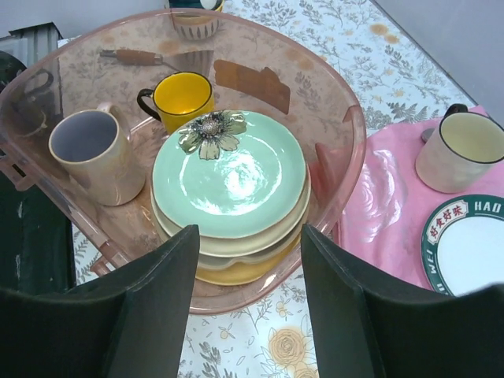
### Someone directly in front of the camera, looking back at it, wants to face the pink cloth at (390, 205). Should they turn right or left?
Left.

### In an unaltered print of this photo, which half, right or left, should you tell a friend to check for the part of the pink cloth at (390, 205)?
Right.

